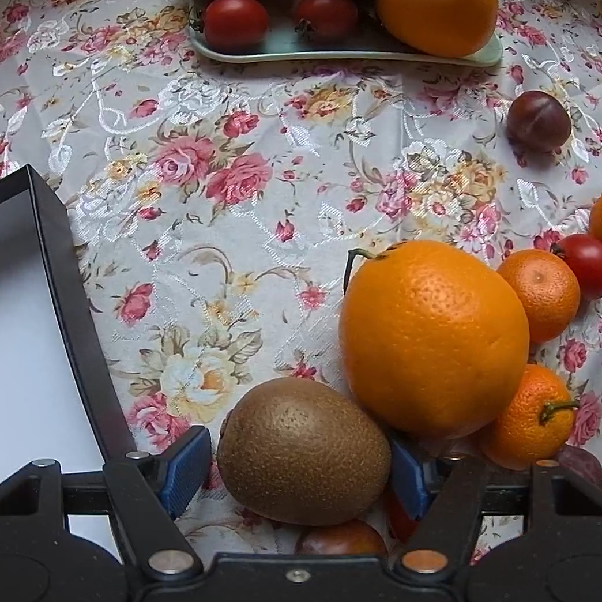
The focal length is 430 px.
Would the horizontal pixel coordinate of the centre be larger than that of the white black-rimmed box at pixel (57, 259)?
Yes

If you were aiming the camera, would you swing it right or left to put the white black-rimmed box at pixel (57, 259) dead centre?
Left

